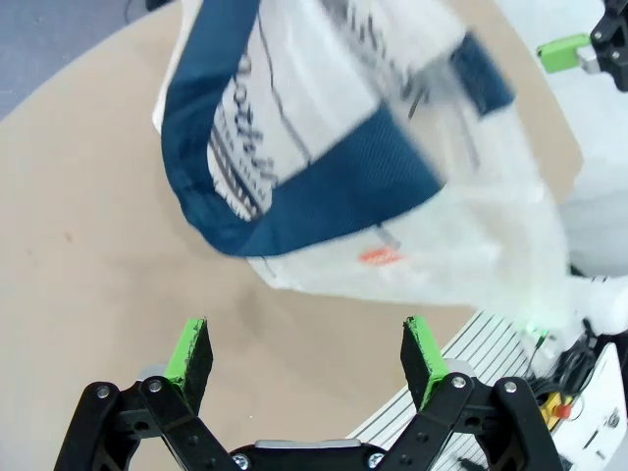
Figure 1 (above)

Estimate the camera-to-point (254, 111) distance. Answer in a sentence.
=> The distance between the lens and point (254, 111) is 18.0 centimeters.
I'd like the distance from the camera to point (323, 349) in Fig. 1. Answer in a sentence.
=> The range from the camera to point (323, 349) in Fig. 1 is 41.3 centimeters.
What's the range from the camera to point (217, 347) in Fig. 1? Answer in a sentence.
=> From where the picture was taken, point (217, 347) in Fig. 1 is about 37.9 centimeters away.
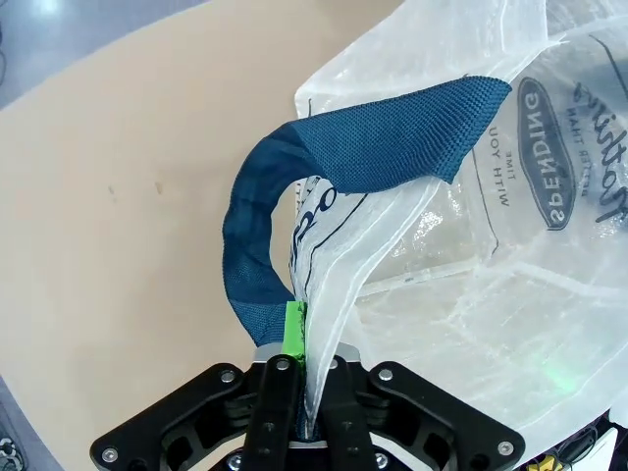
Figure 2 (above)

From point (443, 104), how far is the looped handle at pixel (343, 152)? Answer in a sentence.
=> Measured in 3D, the distance from point (443, 104) to the looped handle at pixel (343, 152) is 3.8 centimeters.
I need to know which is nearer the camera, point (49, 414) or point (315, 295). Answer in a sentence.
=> Of point (49, 414) and point (315, 295), nearest the camera position is point (315, 295).
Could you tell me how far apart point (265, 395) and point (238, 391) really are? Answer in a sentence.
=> The Euclidean distance from point (265, 395) to point (238, 391) measures 1.1 centimeters.
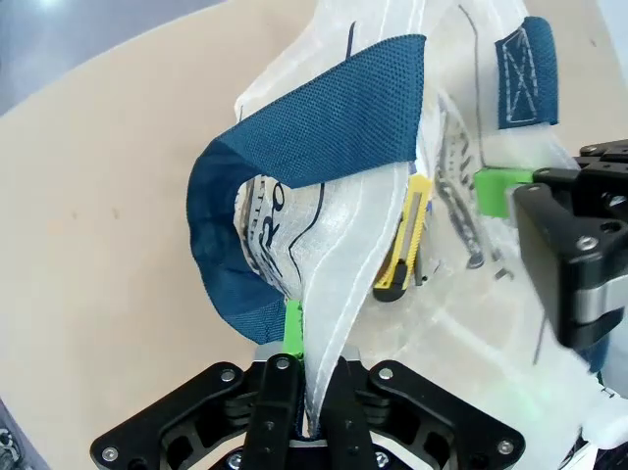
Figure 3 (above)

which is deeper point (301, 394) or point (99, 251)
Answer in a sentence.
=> Ranking point (301, 394) and point (99, 251) by depth, the farther comes out as point (99, 251).
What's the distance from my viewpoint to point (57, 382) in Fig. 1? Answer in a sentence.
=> Point (57, 382) in Fig. 1 is at a depth of 32.0 centimeters.
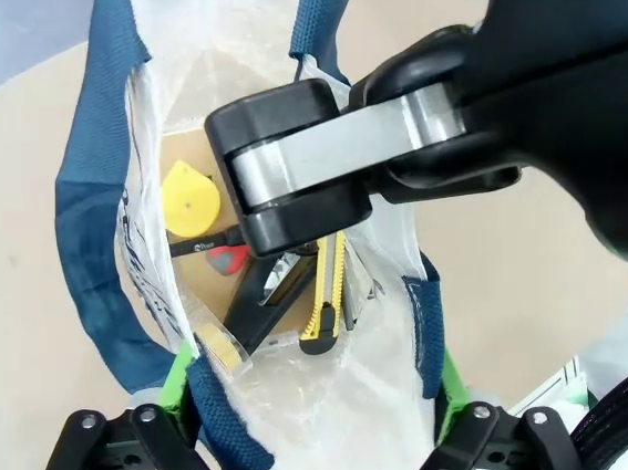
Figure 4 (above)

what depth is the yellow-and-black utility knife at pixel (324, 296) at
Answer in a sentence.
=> The distance from the camera to the yellow-and-black utility knife at pixel (324, 296) is 38.4 centimeters.
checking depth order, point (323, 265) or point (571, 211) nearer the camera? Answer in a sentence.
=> Checking point (323, 265) against point (571, 211), the one with less depth is point (323, 265).
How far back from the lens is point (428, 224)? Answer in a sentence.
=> From the lens, point (428, 224) is about 42.3 centimeters away.
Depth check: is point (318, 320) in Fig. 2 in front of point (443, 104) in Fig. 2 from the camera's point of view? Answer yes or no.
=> no
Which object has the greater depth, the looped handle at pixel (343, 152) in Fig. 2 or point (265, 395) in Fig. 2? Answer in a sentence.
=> Out of the looped handle at pixel (343, 152) in Fig. 2 and point (265, 395) in Fig. 2, the one further from the camera is the looped handle at pixel (343, 152) in Fig. 2.
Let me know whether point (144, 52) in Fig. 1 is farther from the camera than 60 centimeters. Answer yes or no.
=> no
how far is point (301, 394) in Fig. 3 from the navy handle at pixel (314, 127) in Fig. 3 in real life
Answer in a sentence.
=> As the crow flies, the navy handle at pixel (314, 127) in Fig. 3 to point (301, 394) in Fig. 3 is 8.5 centimeters.
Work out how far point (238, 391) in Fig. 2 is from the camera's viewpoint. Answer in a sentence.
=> The distance from the camera to point (238, 391) in Fig. 2 is 9.8 centimeters.
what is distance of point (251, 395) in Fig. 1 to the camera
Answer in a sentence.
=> From the lens, point (251, 395) in Fig. 1 is about 38.8 centimeters away.
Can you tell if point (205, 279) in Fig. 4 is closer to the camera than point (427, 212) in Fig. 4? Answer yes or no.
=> yes
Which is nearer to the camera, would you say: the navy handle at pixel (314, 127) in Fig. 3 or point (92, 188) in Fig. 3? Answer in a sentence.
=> The nearer to the camera, of the navy handle at pixel (314, 127) in Fig. 3 and point (92, 188) in Fig. 3, is the navy handle at pixel (314, 127) in Fig. 3.
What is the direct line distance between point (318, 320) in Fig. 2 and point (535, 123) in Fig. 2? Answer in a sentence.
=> The Euclidean distance from point (318, 320) in Fig. 2 to point (535, 123) in Fig. 2 measures 25.2 centimeters.
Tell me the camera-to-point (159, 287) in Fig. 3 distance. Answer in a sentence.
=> The range from the camera to point (159, 287) in Fig. 3 is 37.5 centimeters.
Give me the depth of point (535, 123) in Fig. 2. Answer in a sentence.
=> Point (535, 123) in Fig. 2 sits 24.2 centimeters from the camera.
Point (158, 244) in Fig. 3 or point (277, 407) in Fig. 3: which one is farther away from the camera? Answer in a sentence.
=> Measured from the camera, the farther of point (158, 244) in Fig. 3 and point (277, 407) in Fig. 3 is point (158, 244) in Fig. 3.
